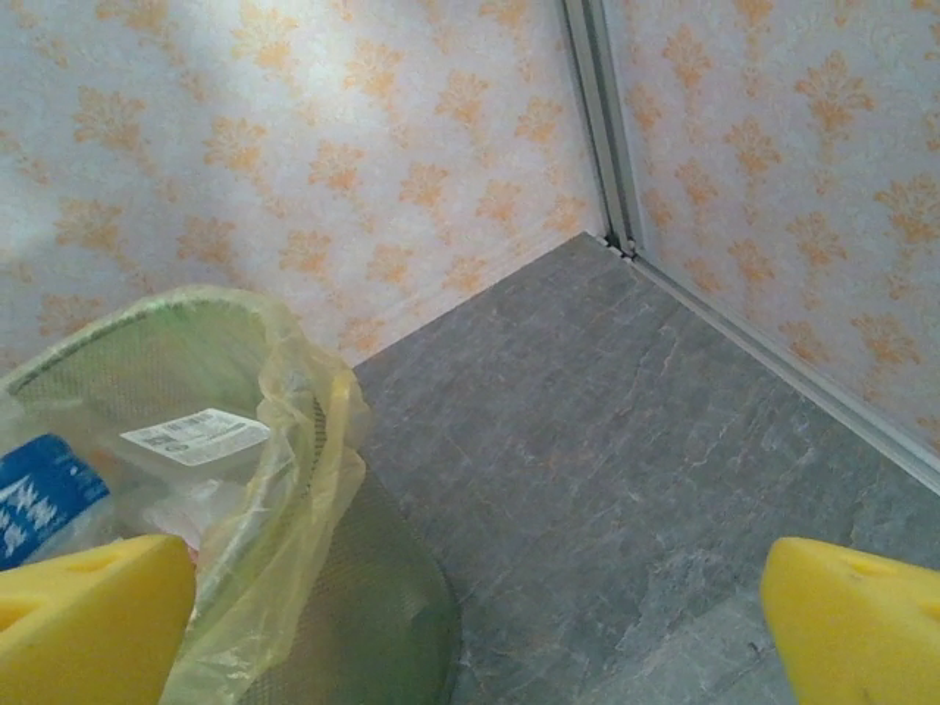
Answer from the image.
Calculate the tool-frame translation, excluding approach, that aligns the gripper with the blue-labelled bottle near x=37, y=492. You'd move 22.7 cm to the left and 12.3 cm down.
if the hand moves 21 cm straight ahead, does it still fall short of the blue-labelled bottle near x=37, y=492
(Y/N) N
